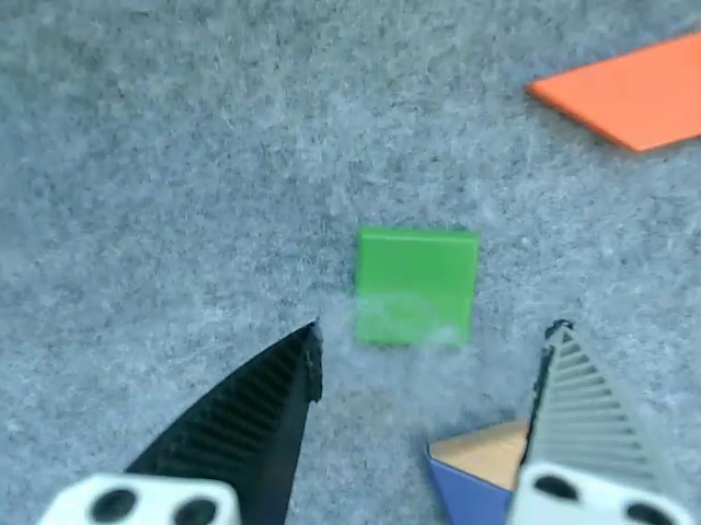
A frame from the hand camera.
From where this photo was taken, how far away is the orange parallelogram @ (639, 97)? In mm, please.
126
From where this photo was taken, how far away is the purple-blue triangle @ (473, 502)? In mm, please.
167
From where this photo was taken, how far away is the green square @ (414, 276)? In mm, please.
144
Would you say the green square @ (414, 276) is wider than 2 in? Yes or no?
no
